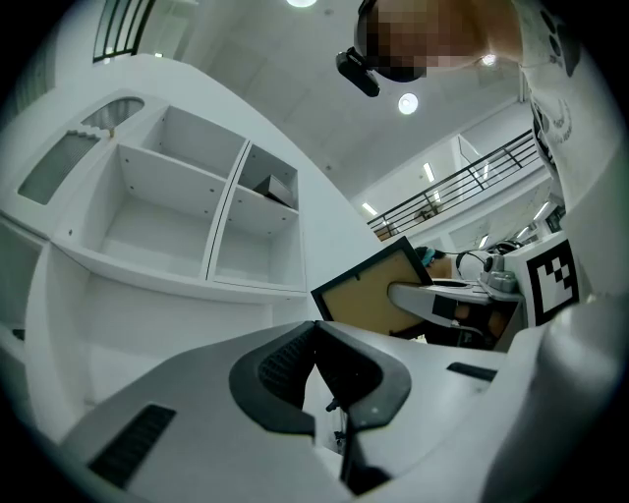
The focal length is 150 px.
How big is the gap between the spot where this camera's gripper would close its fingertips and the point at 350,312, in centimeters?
8.9

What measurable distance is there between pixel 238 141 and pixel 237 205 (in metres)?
0.365

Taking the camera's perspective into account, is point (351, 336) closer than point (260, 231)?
Yes

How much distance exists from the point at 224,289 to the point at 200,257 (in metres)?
0.288

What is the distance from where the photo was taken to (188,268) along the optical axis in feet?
1.455

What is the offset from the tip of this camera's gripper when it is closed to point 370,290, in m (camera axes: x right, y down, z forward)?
(0.059, -0.002, 0.064)

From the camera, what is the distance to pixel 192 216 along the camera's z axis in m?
0.510

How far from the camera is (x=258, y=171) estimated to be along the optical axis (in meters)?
0.732

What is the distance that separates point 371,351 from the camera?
6.1 centimetres

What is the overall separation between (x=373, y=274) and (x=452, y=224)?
4008mm

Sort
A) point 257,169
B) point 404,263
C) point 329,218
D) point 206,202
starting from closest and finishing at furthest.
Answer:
point 404,263
point 206,202
point 257,169
point 329,218

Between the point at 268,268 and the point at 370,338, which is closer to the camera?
the point at 370,338

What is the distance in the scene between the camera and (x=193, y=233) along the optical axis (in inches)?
19.53

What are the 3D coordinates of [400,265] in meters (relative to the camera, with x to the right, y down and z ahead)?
(0.098, 0.019, 0.158)

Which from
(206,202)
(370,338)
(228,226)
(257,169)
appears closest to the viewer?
(370,338)

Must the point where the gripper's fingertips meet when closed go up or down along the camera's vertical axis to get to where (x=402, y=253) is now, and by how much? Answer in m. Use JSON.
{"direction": "up", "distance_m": 0.048}

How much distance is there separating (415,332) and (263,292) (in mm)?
355

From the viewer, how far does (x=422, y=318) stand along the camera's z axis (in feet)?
0.446

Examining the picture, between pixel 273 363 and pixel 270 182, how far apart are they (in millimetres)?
584

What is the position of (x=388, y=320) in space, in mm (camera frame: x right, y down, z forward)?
(87, 86, 157)

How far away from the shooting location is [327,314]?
0.201 metres

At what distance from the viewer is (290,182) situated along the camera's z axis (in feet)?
2.635

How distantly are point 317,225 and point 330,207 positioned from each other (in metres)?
0.413

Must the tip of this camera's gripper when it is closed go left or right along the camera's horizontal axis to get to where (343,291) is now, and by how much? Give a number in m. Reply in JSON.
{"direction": "right", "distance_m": 0.030}

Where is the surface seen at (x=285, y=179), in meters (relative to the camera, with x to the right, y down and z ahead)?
(-0.174, -0.406, 0.806)

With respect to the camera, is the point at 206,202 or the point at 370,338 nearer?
the point at 370,338

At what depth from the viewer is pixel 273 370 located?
0.062m
